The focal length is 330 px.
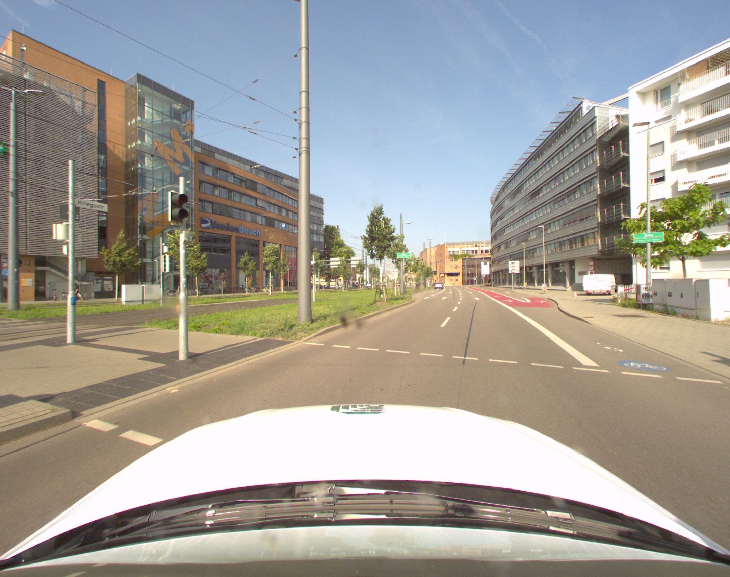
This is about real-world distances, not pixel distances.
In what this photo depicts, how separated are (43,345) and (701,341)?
15.5m

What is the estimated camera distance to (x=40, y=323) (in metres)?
12.5

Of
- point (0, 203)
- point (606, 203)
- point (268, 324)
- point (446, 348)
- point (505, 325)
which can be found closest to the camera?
point (446, 348)

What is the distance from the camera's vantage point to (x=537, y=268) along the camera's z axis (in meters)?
59.9

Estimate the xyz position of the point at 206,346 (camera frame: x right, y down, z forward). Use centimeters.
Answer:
(-366, 131, 742)

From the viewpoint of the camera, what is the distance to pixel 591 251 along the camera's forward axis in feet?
135

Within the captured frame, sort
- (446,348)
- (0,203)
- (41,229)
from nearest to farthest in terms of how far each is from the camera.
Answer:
(446,348) < (0,203) < (41,229)

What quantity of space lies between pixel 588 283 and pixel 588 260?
1662cm

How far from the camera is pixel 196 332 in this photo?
30.7ft

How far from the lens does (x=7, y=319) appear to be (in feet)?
44.5

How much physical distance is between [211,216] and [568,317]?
55.4 m

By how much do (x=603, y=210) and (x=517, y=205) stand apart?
3064 centimetres

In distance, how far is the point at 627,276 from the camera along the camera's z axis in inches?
1753

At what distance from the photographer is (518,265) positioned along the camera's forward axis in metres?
61.0

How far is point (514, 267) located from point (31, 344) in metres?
64.5

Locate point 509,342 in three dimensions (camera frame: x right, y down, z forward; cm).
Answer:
(363, 134, 845)

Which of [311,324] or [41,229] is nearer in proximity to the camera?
[311,324]

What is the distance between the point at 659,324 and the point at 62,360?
15891 mm

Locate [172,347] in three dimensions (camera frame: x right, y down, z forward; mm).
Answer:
(-4330, 1297, 7194)

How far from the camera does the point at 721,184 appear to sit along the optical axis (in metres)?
29.6

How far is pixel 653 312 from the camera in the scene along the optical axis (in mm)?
14111

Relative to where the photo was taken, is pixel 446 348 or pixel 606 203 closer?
pixel 446 348

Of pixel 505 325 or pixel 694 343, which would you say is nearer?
pixel 694 343
